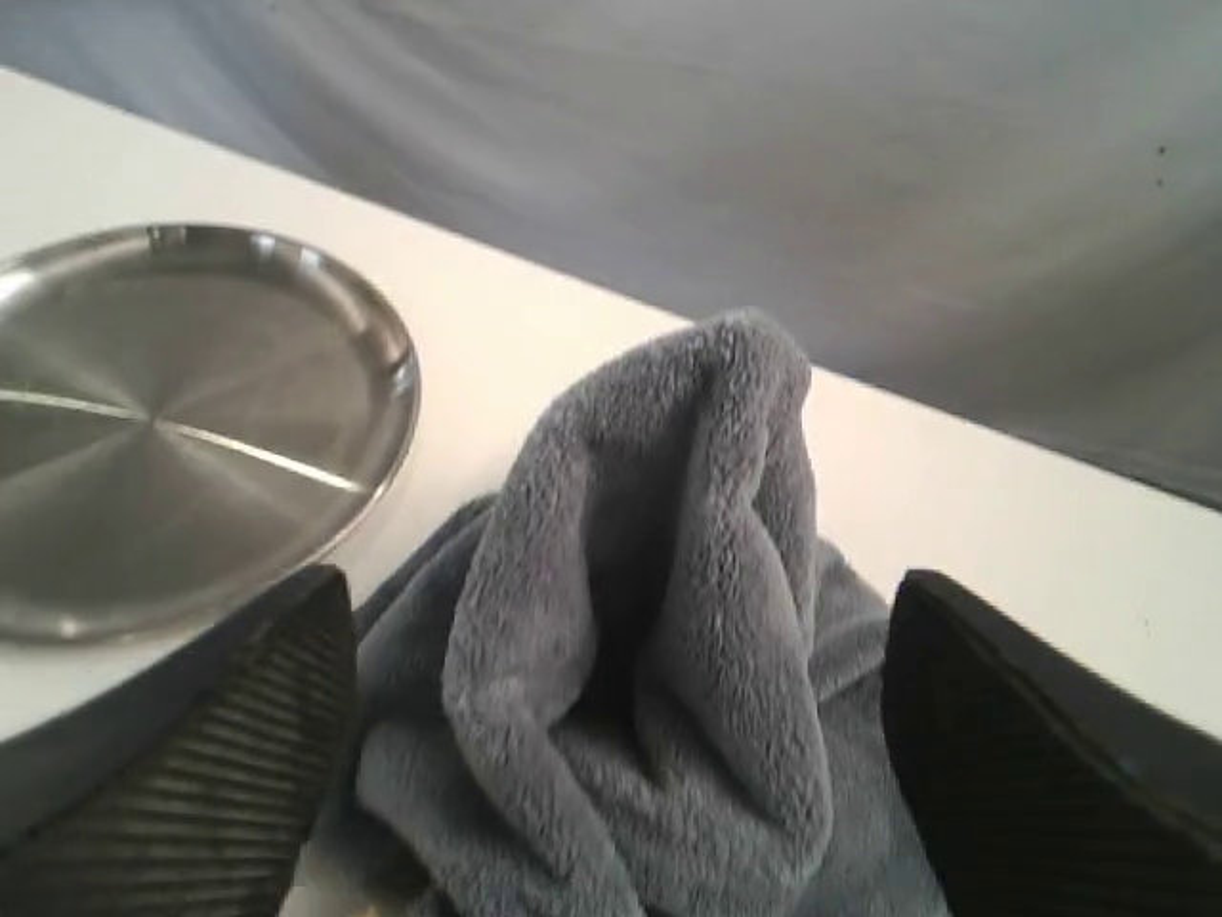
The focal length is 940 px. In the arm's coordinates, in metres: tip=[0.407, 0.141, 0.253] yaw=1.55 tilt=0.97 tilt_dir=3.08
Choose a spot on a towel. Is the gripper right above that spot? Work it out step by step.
Towel: at (621, 663)
Where the gripper would land: (559, 908)
Error right in the picture ≈ 0.019 m
Error up in the picture ≈ 0.077 m
Picture right, in the arm's axes = (cos(yaw), sin(yaw)) = (cos(1.55), sin(1.55)) = (0.021, 1.000)
Picture up, in the arm's axes = (-sin(yaw), cos(yaw)) = (-1.000, 0.021)
Move = error right · picture right + error up · picture up = 0.019 · (0.021, 1.000) + 0.077 · (-1.000, 0.021) = (-0.077, 0.021) m
New position = tip + move = (0.407, 0.141) + (-0.077, 0.021) = (0.330, 0.162) m
Distance to move = √((-0.077)² + 0.021²) = 0.080 m
Lined up (within 0.02 m)? 0.080 ≥ 0.02, so no
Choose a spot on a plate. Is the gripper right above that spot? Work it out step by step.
Plate: at (210, 383)
Where the gripper would land: (559, 908)
Error right in the picture ≈ -0.183 m
Error up in the picture ≈ 0.253 m
Picture right, in the arm's axes = (cos(yaw), sin(yaw)) = (cos(1.55), sin(1.55)) = (0.021, 1.000)
Picture up, in the arm's axes = (-sin(yaw), cos(yaw)) = (-1.000, 0.021)
Move = error right · picture right + error up · picture up = -0.183 · (0.021, 1.000) + 0.253 · (-1.000, 0.021) = (-0.257, -0.178) m
New position = tip + move = (0.407, 0.141) + (-0.257, -0.178) = (0.150, -0.037) m
Distance to move = √((-0.257)² + (-0.178)²) = 0.313 m
Lined up (within 0.02 m)? 0.313 ≥ 0.02, so no
